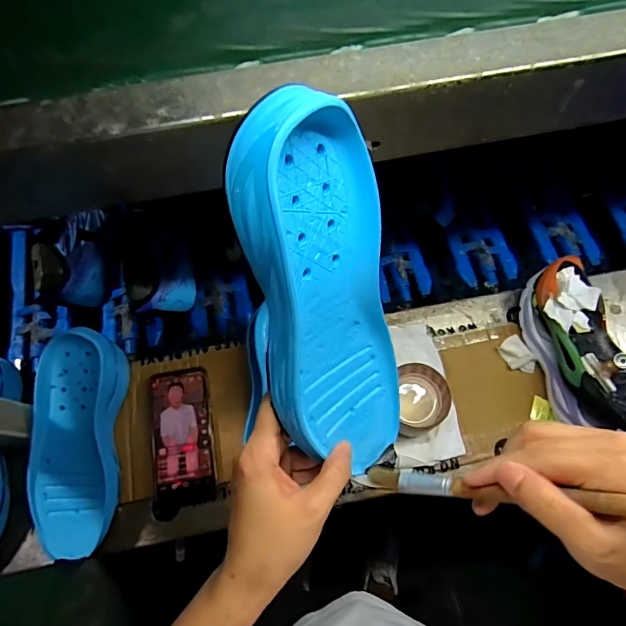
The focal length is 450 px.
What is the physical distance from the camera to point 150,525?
22.03 inches

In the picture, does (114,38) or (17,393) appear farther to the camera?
(17,393)

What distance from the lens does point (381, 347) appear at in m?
0.33

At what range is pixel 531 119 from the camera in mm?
361

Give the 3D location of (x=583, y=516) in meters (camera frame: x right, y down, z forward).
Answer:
(0.139, 0.104, 0.232)

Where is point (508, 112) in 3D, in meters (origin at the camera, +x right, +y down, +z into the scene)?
(0.149, -0.154, 0.346)

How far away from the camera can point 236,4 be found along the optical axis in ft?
1.10

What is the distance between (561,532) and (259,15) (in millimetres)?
384

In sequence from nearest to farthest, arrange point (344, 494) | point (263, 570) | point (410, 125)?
point (263, 570), point (410, 125), point (344, 494)

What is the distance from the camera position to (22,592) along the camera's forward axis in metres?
1.26

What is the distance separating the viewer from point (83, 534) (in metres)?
0.52

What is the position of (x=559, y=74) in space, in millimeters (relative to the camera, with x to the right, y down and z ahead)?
(177, -171, 325)

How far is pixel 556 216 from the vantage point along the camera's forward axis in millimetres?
743

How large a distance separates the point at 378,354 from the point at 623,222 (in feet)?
2.13

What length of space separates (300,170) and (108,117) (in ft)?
0.48

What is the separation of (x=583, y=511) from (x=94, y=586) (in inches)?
51.39

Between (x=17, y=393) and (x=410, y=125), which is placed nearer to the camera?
(x=410, y=125)

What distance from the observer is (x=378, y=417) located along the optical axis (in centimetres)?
34.5

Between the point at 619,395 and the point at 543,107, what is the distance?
0.38 meters

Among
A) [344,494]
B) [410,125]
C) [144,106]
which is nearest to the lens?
[144,106]

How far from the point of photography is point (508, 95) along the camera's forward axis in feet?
1.08

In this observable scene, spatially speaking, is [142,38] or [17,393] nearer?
[142,38]

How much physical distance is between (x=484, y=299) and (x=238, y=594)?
20.71 inches
